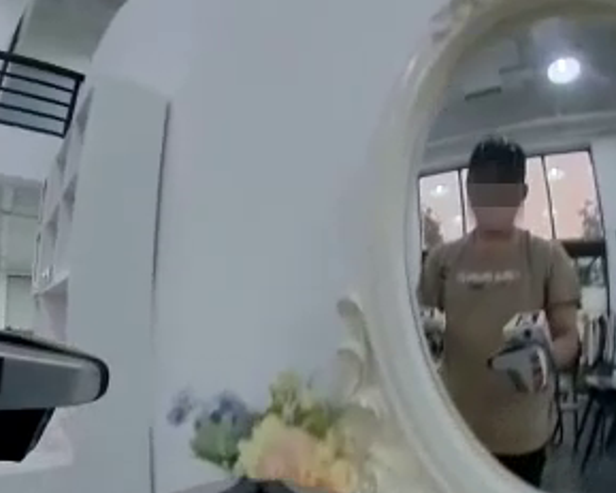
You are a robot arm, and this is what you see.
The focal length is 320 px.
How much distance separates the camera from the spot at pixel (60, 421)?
Estimated at 74.5 centimeters.
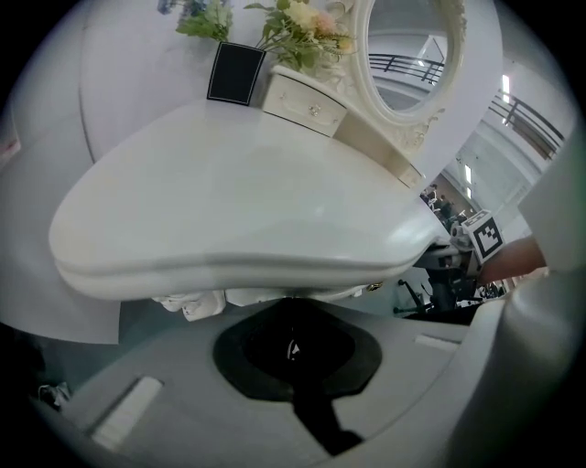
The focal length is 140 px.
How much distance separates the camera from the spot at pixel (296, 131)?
Estimated at 23.3 centimeters.
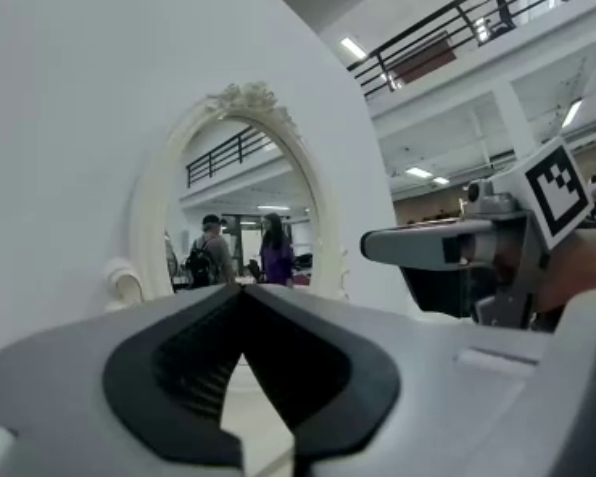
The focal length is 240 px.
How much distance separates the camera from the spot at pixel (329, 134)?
Estimated at 92.6 centimeters.
